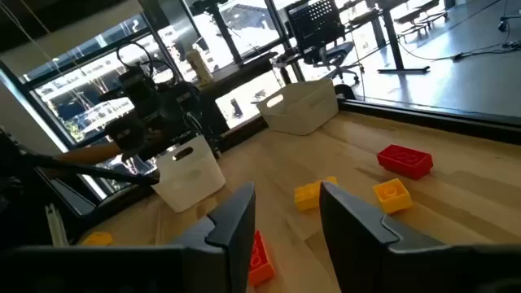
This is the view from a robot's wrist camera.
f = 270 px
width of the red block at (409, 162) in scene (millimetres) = 37
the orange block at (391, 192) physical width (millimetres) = 32
